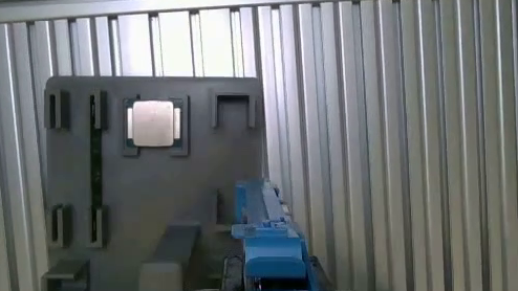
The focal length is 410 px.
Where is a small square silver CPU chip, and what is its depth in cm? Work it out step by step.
Pixel: (149, 117)
Edge pixels: (128, 123), (173, 123)
Size in the image = 173 - 128 = 45 px
True size ~ 4.2 cm
Depth = focal length * true size / size in the image = 410 * 4.2 / 45 = 38.3 cm
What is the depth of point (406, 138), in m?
0.411
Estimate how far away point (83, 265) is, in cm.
38.8
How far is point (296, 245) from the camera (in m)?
0.126
